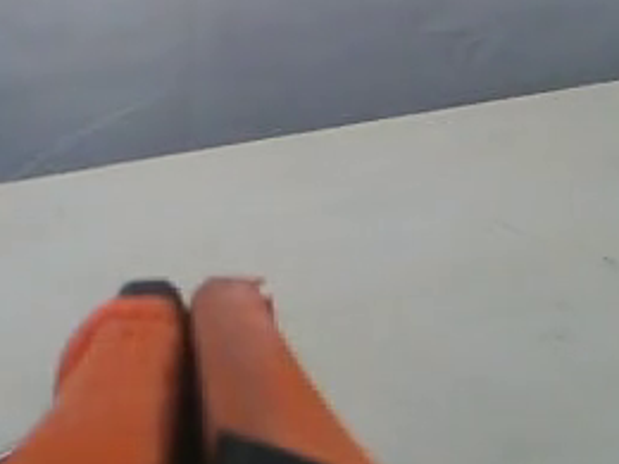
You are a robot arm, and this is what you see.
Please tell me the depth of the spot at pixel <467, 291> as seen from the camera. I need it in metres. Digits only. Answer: 0.730
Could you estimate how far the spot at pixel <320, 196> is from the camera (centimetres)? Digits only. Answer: 78.7
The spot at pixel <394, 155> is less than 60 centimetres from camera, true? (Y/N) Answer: N.
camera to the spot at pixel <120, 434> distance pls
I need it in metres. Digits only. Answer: 0.087
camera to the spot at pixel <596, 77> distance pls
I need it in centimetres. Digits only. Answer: 112.0
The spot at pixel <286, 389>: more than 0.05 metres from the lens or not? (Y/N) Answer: Y.
